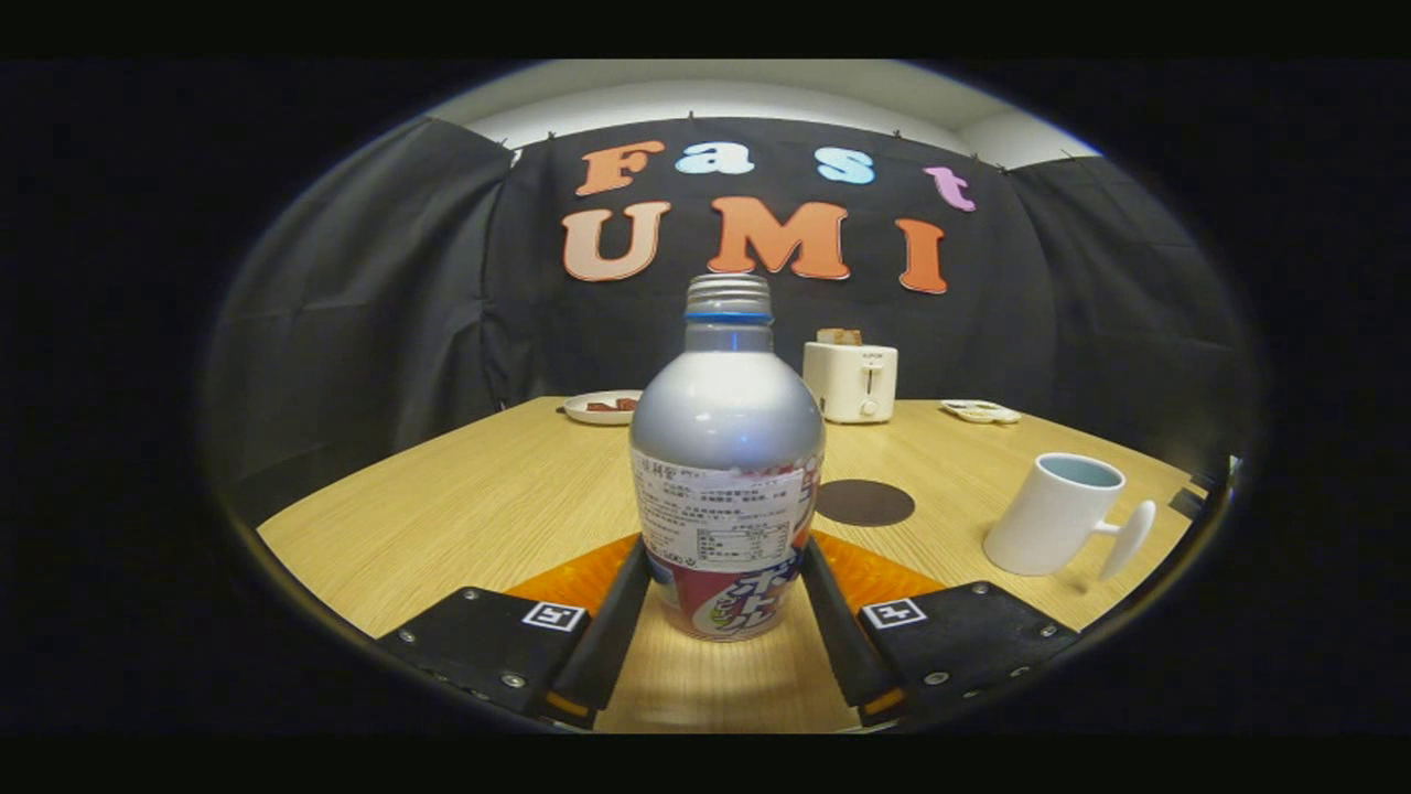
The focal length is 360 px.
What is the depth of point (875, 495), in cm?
26.5
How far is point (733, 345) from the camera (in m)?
0.10
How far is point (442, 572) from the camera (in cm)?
14.9
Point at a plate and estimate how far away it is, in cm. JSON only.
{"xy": [610, 415], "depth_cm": 49.6}
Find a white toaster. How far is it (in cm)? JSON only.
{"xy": [850, 371], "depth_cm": 49.8}
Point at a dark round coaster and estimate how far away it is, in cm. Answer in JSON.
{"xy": [864, 503], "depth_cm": 25.5}
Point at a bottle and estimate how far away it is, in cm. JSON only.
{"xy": [728, 420], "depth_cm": 9.5}
